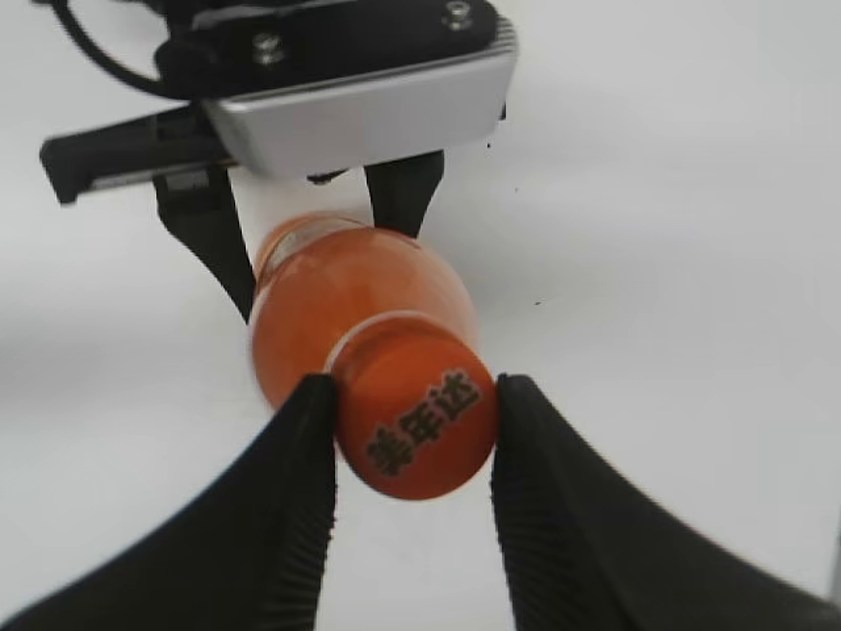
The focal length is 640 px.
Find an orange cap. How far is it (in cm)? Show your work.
Pixel: (418, 414)
Edge pixels: (409, 317), (423, 499)
Span in pixels = √((423 − 409)² + (499 − 317)²) = 183 px
True span ≈ 3.3 cm
Depth = focal length × true span / span in pixels = 640 × 3.3 / 183 = 11.5 cm
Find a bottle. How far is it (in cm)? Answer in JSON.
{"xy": [358, 303], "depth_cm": 14.2}
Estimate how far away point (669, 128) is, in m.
0.388
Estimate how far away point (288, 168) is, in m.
0.154
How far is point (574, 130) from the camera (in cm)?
37.3
